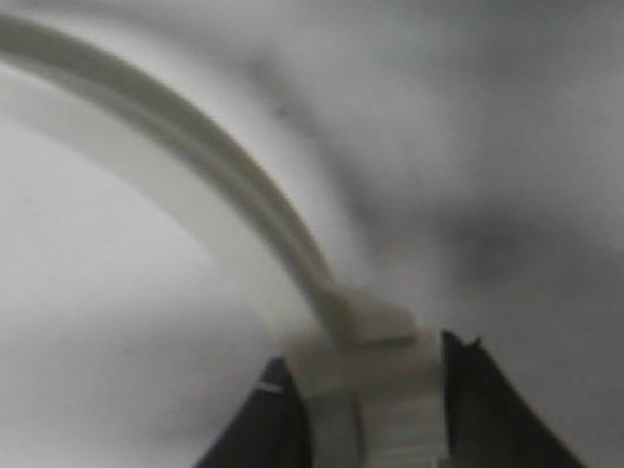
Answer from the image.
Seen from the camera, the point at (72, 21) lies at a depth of 13.6cm.
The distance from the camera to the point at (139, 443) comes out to 15.7cm.
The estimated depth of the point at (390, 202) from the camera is 14.0cm.
